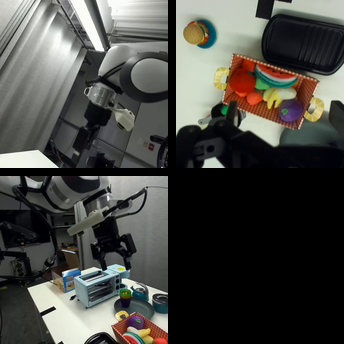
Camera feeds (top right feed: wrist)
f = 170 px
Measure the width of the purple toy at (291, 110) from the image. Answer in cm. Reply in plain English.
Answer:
Around 7.7 centimetres, I'd say.
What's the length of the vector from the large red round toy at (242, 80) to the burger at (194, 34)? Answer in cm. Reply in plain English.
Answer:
approx 22.0 centimetres
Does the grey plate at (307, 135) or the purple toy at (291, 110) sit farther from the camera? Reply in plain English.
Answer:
Farther: the grey plate
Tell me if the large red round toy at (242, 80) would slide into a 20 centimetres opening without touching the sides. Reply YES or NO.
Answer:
YES
